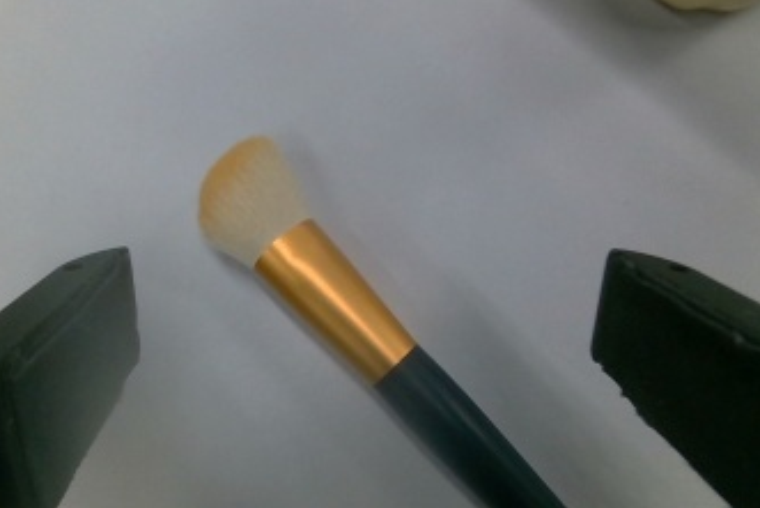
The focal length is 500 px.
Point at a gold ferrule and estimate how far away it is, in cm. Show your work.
Position in the image: (304, 265)
Edge pixels: (277, 239), (397, 359)
Apparent span = √((397 - 277)² + (359 - 239)²) = 170 px
Physical span ≈ 4.5 cm
Distance = focal length × physical span / apparent span = 500 × 4.5 / 170 = 13.2 cm
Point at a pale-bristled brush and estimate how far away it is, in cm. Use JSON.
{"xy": [260, 228], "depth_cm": 13.9}
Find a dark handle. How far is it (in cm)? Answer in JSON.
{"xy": [435, 408], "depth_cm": 12.6}
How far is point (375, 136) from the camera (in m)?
0.160
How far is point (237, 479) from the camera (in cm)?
14.1
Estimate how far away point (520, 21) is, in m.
0.162
